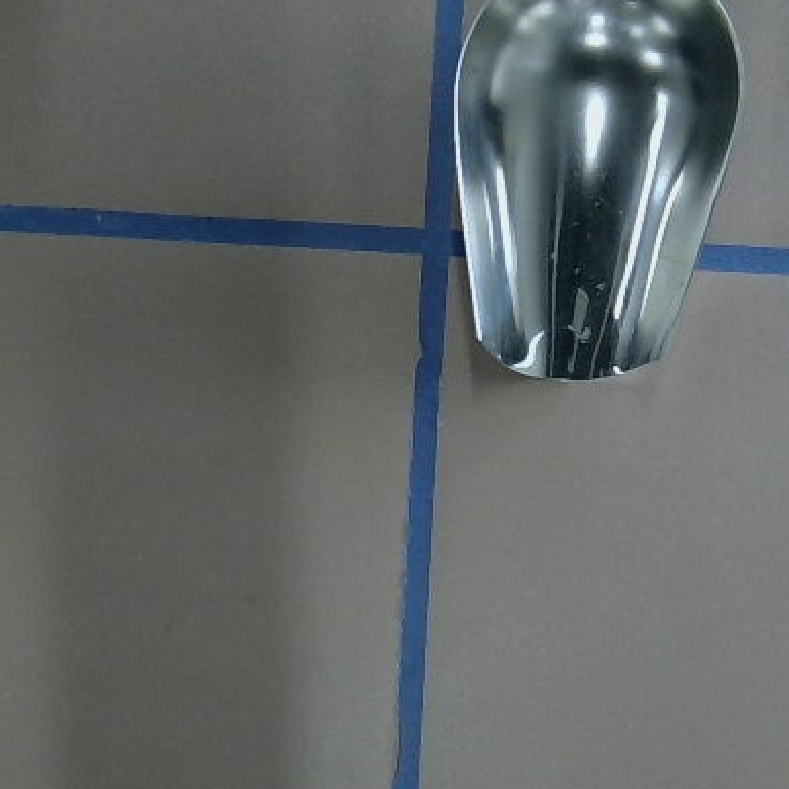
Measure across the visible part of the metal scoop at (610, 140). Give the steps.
Real size ≈ 9.4 cm
Edges: (454, 140), (730, 140)
Size in the image = 730 - 454 = 276 px
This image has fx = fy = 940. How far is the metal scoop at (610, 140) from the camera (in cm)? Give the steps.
Distance = focal length * real size / size in the image = 940 * 9.4 / 276 = 32.0 cm
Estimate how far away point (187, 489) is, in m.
0.35
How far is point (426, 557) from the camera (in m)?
0.36
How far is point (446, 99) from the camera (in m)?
0.35
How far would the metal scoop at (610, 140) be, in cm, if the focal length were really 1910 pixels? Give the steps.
Distance = focal length * real size / size in the image = 1910 * 9.4 / 276 = 65.1 cm
